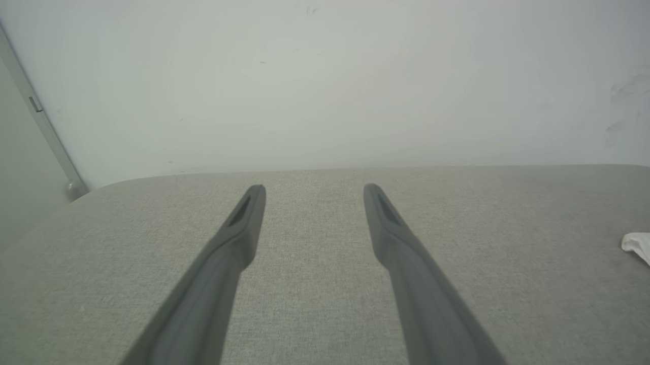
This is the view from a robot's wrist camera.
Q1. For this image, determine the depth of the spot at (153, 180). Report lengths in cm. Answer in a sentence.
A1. In this image, the depth of the spot at (153, 180) is roughly 42.9 centimetres.

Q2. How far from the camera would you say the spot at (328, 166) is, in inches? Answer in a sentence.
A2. The spot at (328, 166) has a depth from the camera of 25.1 inches.

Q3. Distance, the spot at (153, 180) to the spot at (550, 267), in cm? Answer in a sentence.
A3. The distance separating the spot at (153, 180) and the spot at (550, 267) is roughly 56.2 centimetres.

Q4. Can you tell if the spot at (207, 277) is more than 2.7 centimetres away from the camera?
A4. Yes

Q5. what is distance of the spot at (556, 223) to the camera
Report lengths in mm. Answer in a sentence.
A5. The camera sees the spot at (556, 223) at a depth of 283 millimetres.

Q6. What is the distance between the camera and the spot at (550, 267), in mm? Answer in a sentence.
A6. The spot at (550, 267) is at a depth of 229 millimetres.

